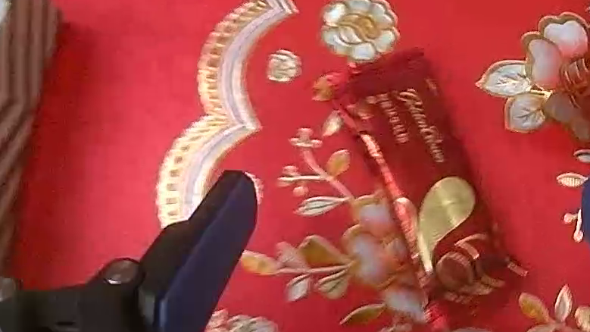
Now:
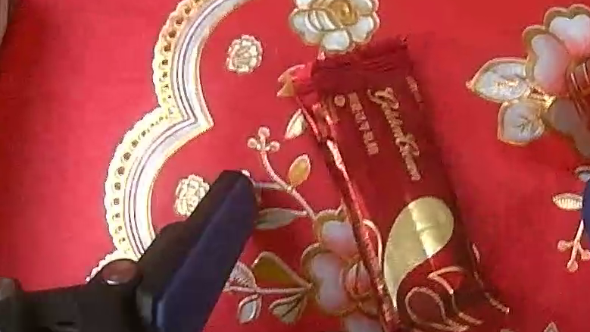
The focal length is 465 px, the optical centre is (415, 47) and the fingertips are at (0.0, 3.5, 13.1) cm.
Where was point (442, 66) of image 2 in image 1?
[454, 69]
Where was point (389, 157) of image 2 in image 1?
[416, 145]
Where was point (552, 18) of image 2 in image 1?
[546, 25]
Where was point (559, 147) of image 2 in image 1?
[558, 133]
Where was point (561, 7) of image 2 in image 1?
[553, 15]
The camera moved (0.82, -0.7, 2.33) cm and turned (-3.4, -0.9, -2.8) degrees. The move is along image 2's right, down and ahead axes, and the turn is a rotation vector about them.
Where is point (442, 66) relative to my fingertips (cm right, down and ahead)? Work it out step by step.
Same point in image 1: (454, 69)
Lens distortion: small
Corrected for the turn = (454, 69) rotated by (3.4, 0.9, 2.8) degrees = (461, 43)
Disparity in y = 43 - 66 = -23 px
Pixels from centre = 43 - 47 = -4 px
Depth = (focal length · move down - pixels from centre · move ahead) / disparity = (465 · (-0.7) - (-4) · 2.33) / (-23) = (-325.5 - (-9.32)) / (-23) = -316.18 / (-23) = 13.7 cm
Right of the camera = (x - centre x) · depth / focal length = (442 - 415) · 13.7 / 465 = 0.8 cm
Down from the camera = (y - centre y) · depth / focal length = (66 - 47) · 13.7 / 465 = 0.6 cm
Offset = (right, down, depth) - fingertips = (0.8, 0.6, 13.7) - (0.0, 3.5, 13.1) = (0.8, -2.9, 0.6) cm
Would closing now pinch that exact spot? no
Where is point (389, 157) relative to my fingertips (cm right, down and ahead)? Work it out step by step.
Same point in image 1: (416, 145)
Lens distortion: small
Corrected for the turn = (416, 145) rotated by (3.4, 0.9, 2.8) degrees = (419, 117)
Disparity in y = 117 - 157 = -40 px
Pixels from centre = 117 - 47 = 70 px
Depth = (focal length · move down - pixels from centre · move ahead) / disparity = (465 · (-0.7) - 70 · 2.33) / (-40) = (-325.5 - 163.1) / (-40) = -488.6 / (-40) = 12.2 cm
Right of the camera = (x - centre x) · depth / focal length = (389 - 415) · 12.2 / 465 = -0.7 cm
Down from the camera = (y - centre y) · depth / focal length = (157 - 47) · 12.2 / 465 = 2.9 cm
Offset = (right, down, depth) - fingertips = (-0.7, 2.9, 12.2) - (0.0, 3.5, 13.1) = (-0.7, -0.6, -0.9) cm
Would closing now pinch that exact spot? yes
